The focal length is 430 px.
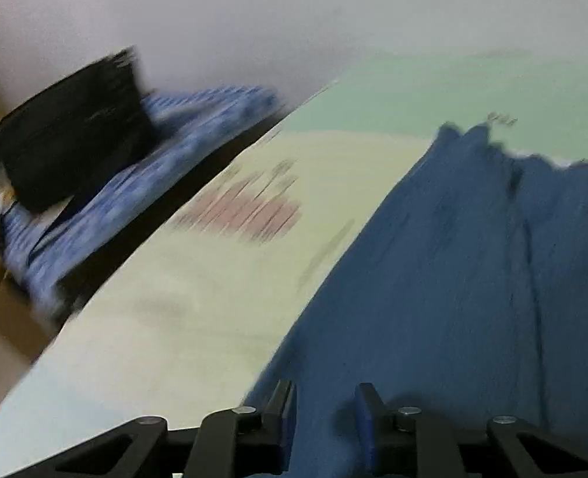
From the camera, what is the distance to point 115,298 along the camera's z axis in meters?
0.337

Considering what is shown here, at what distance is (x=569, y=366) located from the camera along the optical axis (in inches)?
6.47

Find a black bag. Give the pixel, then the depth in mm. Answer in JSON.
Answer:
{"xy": [78, 134], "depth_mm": 537}

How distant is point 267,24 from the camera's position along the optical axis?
655 mm

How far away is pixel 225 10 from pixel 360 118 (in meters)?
0.403

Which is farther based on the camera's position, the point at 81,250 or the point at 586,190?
the point at 81,250

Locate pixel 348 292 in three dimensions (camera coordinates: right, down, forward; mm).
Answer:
(31, 30, 245)

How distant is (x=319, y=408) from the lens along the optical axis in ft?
0.585

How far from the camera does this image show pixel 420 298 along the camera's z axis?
0.226m

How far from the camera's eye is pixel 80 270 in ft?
1.535

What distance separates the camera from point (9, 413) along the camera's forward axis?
0.902 ft

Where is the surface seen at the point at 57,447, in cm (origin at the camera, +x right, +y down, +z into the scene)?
(-16.3, 13.4, 23.6)

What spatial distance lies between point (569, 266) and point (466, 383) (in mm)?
94

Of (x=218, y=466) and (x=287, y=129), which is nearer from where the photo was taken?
(x=218, y=466)

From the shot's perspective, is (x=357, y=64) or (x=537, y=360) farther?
(x=357, y=64)

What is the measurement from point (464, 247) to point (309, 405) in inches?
5.28

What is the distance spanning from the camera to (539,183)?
0.885ft

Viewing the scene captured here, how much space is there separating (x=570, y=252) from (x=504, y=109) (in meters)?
0.224
